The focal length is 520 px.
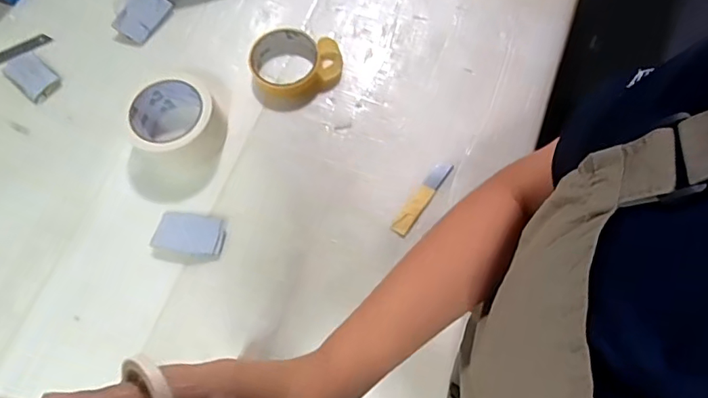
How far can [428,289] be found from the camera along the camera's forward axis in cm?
33.3

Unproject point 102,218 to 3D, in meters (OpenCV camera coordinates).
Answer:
(-0.278, 0.022, 0.627)

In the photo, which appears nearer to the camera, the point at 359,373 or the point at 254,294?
the point at 359,373

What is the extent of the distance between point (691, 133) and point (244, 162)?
0.502 metres

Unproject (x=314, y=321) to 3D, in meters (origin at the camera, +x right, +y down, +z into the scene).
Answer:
(-0.039, 0.130, 0.558)

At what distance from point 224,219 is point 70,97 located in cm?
26.1

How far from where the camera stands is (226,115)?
2.160ft

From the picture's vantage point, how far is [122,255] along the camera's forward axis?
1.994ft

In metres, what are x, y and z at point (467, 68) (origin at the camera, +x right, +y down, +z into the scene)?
(0.145, -0.165, 0.641)

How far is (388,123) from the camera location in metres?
0.630

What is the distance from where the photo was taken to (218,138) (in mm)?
653

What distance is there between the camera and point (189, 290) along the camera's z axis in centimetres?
58.5

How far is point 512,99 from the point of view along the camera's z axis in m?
0.622

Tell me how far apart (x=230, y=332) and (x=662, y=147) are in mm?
472

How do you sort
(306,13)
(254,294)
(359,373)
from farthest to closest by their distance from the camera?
(306,13) > (254,294) > (359,373)

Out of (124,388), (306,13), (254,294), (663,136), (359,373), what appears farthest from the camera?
(306,13)

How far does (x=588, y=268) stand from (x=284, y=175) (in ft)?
1.449

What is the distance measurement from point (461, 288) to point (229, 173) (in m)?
0.365

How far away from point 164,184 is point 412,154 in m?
0.292

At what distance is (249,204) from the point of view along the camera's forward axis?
599 millimetres

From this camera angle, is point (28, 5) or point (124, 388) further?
point (28, 5)

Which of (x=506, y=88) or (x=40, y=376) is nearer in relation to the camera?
(x=40, y=376)

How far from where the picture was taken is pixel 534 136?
605 millimetres
